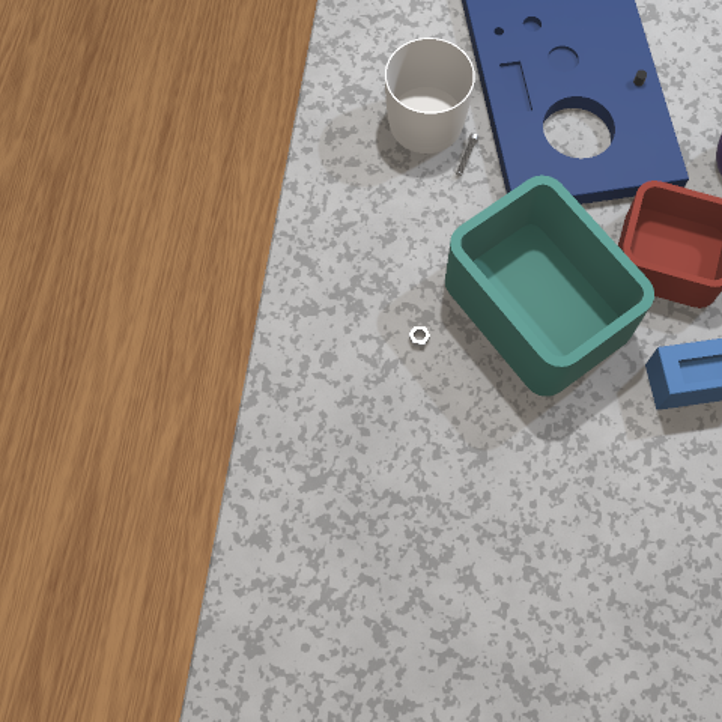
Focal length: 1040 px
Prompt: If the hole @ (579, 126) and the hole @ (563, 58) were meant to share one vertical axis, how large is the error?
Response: 6 cm

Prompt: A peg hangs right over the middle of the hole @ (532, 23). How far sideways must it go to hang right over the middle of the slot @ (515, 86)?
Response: 6 cm

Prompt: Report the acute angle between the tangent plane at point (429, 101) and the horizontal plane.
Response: 0 degrees

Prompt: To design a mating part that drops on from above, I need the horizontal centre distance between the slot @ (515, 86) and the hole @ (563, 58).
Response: 5 cm

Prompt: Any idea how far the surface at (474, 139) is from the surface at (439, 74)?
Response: 6 cm

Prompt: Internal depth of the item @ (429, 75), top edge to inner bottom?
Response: 5 cm

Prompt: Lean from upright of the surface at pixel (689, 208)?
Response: 0 degrees

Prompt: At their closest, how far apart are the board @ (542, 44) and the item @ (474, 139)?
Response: 1 cm

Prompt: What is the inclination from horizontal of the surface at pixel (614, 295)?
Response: 90 degrees

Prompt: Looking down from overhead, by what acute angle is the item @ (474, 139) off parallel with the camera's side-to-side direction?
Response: 68 degrees

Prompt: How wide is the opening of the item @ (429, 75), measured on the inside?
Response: 6 cm

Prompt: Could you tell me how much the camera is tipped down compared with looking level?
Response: 70 degrees

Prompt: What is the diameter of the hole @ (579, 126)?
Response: 5 cm

